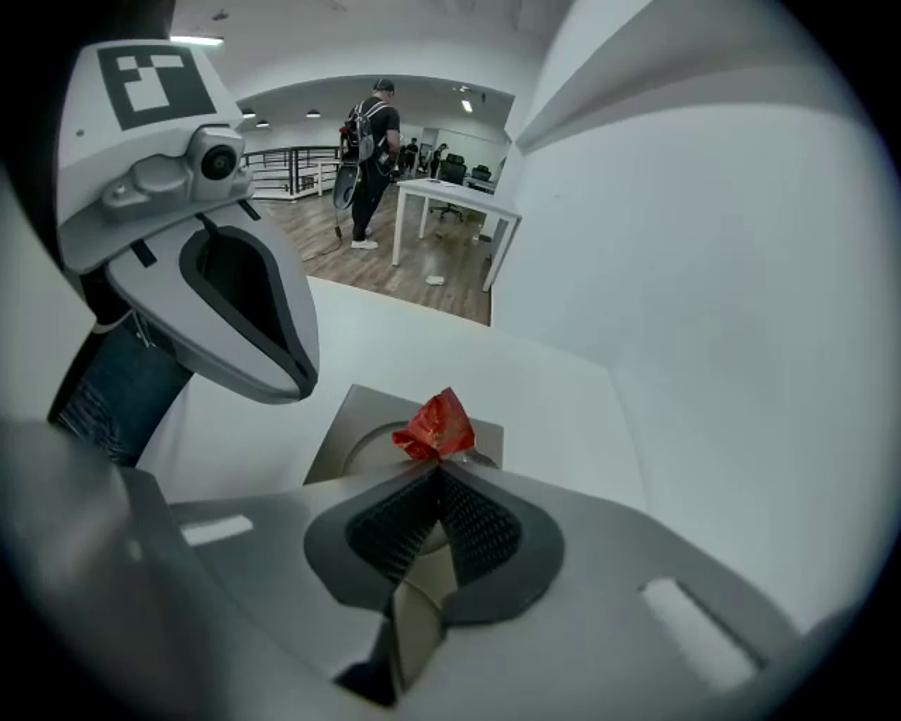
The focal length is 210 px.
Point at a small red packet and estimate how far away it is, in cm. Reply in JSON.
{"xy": [439, 427], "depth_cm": 12.2}
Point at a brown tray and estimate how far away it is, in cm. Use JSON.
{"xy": [331, 430], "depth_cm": 12.3}
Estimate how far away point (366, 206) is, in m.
1.96
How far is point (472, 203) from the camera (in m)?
1.49
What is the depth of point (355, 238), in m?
2.16
